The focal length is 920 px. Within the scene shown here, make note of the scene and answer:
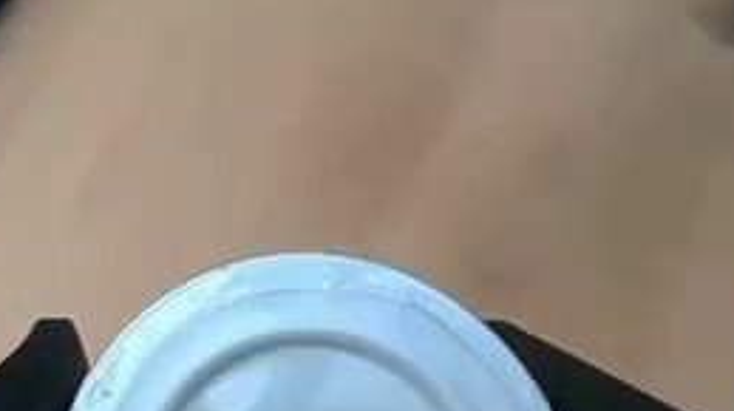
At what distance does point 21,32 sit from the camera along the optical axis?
0.318 m

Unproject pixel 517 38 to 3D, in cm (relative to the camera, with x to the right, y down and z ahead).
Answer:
(5.2, -6.0, 34.9)

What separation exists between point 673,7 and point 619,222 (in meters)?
0.088

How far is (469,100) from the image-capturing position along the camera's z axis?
338mm

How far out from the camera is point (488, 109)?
0.338 meters

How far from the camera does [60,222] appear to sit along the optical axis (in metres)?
0.299

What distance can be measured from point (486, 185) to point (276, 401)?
0.254 meters

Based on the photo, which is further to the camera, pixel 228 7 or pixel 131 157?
pixel 228 7

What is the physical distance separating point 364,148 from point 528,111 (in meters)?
0.060

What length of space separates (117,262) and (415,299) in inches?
9.04

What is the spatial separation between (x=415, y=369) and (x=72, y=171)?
0.249 metres

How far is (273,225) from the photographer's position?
1.022ft

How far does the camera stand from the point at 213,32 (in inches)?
13.01

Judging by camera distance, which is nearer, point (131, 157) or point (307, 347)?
point (307, 347)

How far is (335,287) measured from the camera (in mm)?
85

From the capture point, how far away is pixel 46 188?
0.990 feet

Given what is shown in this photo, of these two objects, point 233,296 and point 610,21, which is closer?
point 233,296

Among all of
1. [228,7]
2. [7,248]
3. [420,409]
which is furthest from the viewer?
[228,7]

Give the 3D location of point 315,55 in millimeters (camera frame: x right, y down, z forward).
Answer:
(-19, -54, 334)

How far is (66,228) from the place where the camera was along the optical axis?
299 millimetres

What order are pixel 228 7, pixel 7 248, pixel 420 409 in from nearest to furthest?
pixel 420 409 < pixel 7 248 < pixel 228 7

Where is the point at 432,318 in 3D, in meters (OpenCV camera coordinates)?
(0.005, 0.010, 0.085)
